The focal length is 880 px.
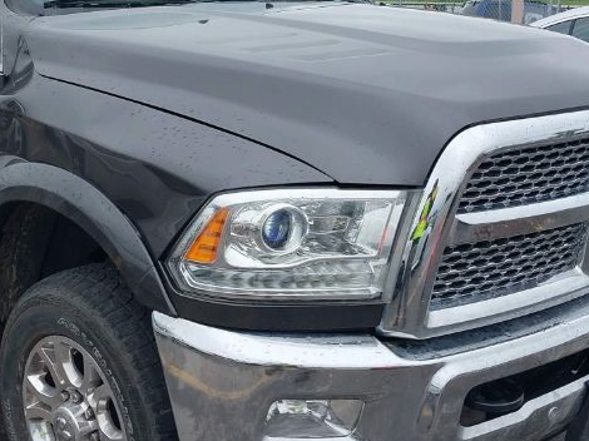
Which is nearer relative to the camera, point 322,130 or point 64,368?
point 322,130

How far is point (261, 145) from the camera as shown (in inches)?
74.9

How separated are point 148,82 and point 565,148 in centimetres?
102

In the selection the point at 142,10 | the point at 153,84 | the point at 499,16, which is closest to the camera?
the point at 153,84

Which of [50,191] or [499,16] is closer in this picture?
[50,191]

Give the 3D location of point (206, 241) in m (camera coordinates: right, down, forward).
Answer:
(-0.19, 0.04, 1.87)

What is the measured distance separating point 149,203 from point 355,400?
0.62m

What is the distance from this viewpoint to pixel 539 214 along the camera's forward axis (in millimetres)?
2061

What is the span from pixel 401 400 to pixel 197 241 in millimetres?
543

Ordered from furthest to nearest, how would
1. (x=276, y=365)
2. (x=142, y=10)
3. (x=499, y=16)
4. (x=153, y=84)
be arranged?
(x=499, y=16) → (x=142, y=10) → (x=153, y=84) → (x=276, y=365)

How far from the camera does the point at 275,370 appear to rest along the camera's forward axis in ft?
5.96

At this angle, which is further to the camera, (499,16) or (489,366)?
(499,16)

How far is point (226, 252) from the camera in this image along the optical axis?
186cm

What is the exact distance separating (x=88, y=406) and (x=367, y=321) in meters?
0.85

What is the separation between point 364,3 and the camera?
137 inches

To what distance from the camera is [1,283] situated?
2728mm

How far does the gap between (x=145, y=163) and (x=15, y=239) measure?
0.83 meters

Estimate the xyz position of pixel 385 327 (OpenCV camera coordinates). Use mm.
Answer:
(192, 227, 1905)

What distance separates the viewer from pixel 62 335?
2280 millimetres

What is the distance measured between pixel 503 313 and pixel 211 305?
70cm

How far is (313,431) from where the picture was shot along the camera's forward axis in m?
1.90

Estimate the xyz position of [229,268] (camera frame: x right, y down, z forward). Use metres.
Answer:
(-0.14, 0.10, 1.87)

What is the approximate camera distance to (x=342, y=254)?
187 centimetres
